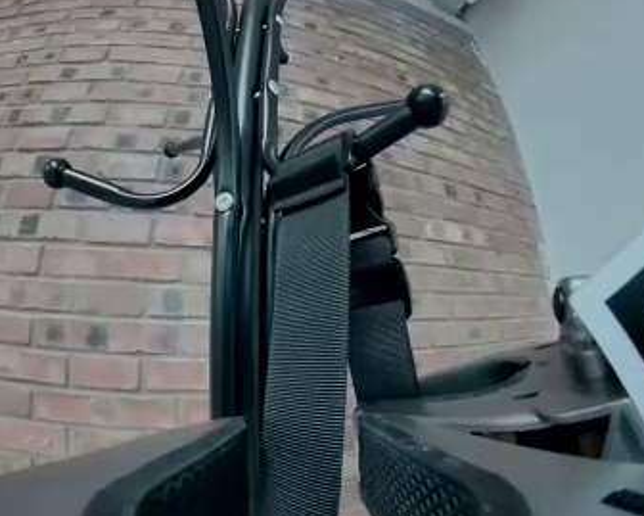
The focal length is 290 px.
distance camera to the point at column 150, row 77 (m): 0.497
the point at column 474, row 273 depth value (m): 0.665
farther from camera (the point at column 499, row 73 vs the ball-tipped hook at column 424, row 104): point at column 499, row 73
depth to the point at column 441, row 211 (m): 0.673
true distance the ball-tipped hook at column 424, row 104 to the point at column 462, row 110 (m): 0.920
